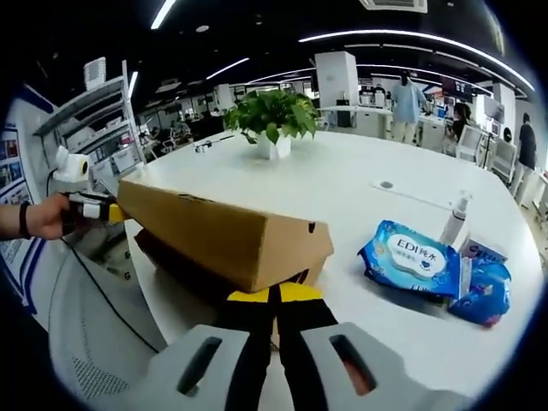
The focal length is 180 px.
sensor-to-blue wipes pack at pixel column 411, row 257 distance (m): 0.20
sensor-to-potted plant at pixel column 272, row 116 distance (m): 0.59
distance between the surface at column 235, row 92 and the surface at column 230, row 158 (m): 5.70
